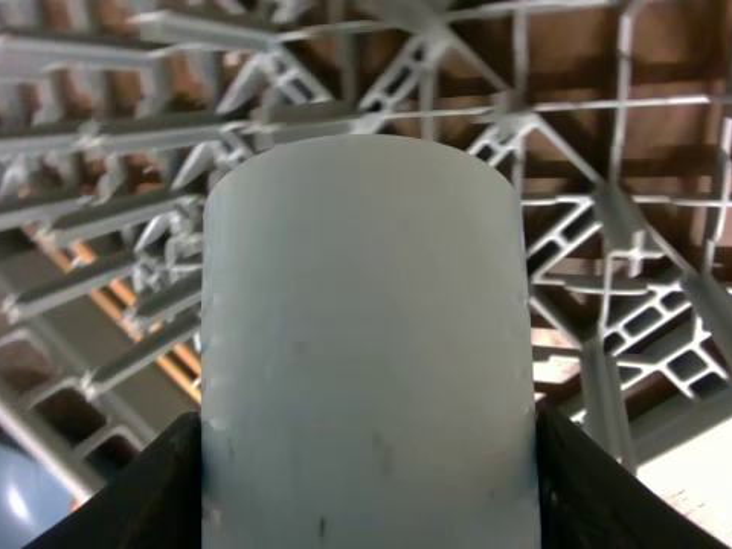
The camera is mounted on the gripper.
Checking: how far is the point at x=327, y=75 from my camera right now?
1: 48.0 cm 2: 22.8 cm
2
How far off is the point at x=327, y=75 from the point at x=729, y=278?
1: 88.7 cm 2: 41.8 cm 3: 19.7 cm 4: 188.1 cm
3
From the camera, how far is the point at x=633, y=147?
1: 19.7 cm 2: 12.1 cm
1
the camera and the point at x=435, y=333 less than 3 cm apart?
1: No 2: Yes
1
